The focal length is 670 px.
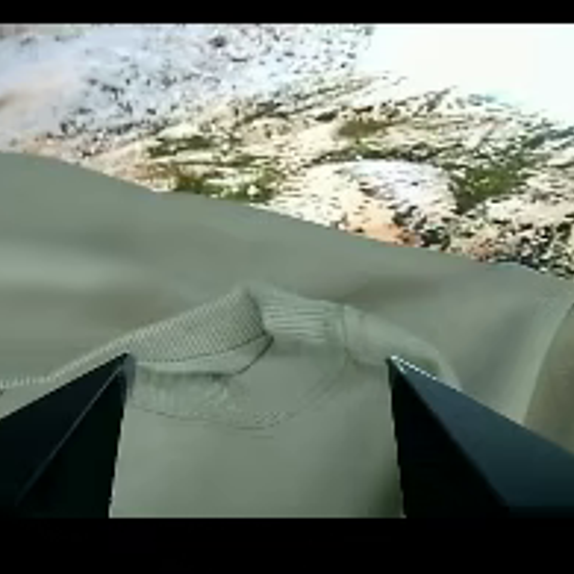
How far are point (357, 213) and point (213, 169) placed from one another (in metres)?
0.079

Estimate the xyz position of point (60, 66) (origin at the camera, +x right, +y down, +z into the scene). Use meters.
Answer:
(-0.126, -0.123, 0.375)

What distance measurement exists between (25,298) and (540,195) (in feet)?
0.827

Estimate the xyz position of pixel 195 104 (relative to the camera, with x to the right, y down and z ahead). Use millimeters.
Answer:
(-49, -98, 362)

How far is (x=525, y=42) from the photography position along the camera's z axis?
1.119 ft

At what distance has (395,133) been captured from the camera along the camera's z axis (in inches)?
13.63

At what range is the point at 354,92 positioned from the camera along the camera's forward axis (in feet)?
1.153

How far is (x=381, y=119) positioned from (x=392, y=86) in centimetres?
1.8

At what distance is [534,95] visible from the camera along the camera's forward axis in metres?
0.338

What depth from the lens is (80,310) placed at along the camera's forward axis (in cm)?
31.6

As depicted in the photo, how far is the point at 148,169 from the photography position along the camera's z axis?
359 mm

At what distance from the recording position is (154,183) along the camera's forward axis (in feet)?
1.174

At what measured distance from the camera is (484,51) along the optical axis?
344 millimetres

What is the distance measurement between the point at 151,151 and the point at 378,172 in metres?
0.121

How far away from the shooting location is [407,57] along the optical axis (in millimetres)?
350

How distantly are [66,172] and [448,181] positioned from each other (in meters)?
0.199

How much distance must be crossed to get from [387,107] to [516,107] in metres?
0.062

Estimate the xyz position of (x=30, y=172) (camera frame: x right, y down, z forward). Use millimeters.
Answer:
(-137, -62, 358)
